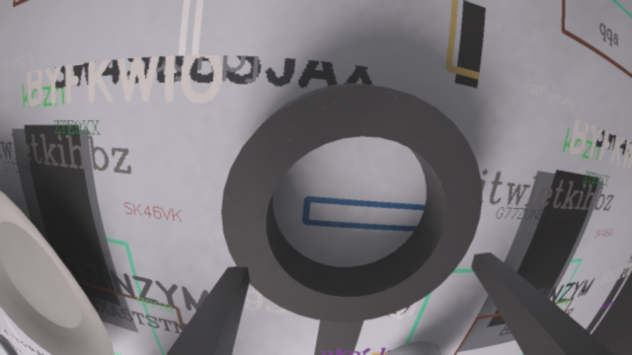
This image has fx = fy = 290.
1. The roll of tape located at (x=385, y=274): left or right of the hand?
right
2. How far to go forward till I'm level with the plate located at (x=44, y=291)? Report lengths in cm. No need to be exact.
around 4 centimeters
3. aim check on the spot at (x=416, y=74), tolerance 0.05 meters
no
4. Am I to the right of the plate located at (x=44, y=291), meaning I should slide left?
yes
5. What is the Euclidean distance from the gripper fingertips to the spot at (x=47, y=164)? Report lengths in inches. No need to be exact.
around 8 inches
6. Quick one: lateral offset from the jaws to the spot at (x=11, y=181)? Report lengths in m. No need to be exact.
left by 0.24 meters
